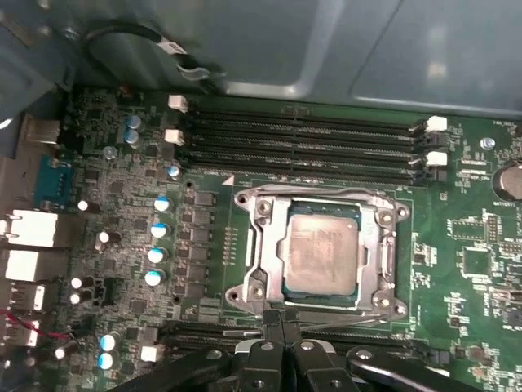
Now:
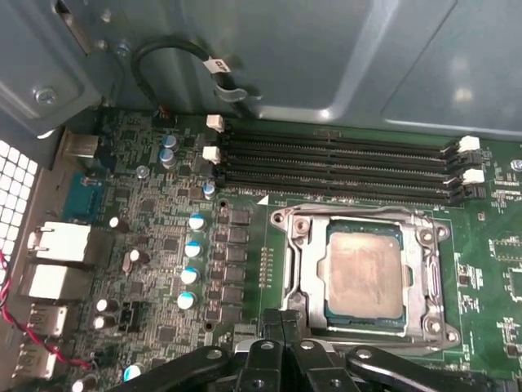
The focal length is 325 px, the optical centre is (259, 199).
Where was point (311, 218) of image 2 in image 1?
[273, 200]
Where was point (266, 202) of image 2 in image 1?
[231, 183]
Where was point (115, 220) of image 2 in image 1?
[84, 203]
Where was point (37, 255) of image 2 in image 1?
[9, 241]
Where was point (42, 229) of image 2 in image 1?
[10, 217]
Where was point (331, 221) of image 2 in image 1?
[293, 202]
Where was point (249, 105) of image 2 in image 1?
[215, 81]
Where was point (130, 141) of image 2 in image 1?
[96, 121]
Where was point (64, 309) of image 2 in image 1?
[42, 287]
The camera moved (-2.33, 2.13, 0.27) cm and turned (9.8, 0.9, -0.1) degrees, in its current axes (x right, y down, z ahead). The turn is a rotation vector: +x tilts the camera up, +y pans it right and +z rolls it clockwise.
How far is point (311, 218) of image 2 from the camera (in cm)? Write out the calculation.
In image 1: (273, 200)
Lens distortion: small
Corrected for the turn = (273, 200) rotated by (-9.8, -0.9, 0.1) degrees = (268, 256)
Disparity in x = 268 - 311 = -43 px
Pixels from centre = 268 - 259 = 9 px
Depth = (focal length * move right - pixels from centre * move ahead) / disparity = (325 * (-2.33) - 9 * 0.27) / (-43) = (-757.25 - 2.43) / (-43) = -759.68 / (-43) = 17.7 cm
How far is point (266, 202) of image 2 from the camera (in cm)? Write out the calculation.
In image 1: (231, 183)
Lens distortion: small
Corrected for the turn = (231, 183) rotated by (-9.8, -0.9, 0.1) degrees = (226, 239)
Disparity in x = 226 - 266 = -40 px
Pixels from centre = 226 - 259 = -33 px
Depth = (focal length * move right - pixels from centre * move ahead) / disparity = (325 * (-2.33) - (-33) * 0.27) / (-40) = (-757.25 - (-8.91)) / (-40) = -748.34 / (-40) = 18.7 cm
